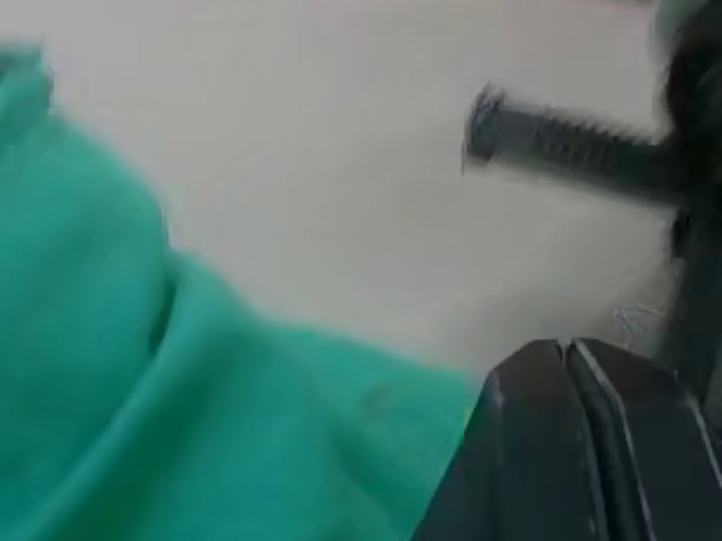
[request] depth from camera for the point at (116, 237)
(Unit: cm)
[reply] It's 12.1 cm away.
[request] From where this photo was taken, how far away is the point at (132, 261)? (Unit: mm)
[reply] About 120 mm from the camera.
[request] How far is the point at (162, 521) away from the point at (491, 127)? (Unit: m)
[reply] Looks like 0.096 m.
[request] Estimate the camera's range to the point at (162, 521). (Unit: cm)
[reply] Looks like 10.7 cm.
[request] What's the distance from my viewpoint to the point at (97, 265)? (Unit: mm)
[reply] The camera is 118 mm from the point at (97, 265).
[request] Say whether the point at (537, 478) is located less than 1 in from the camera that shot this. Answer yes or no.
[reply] No.
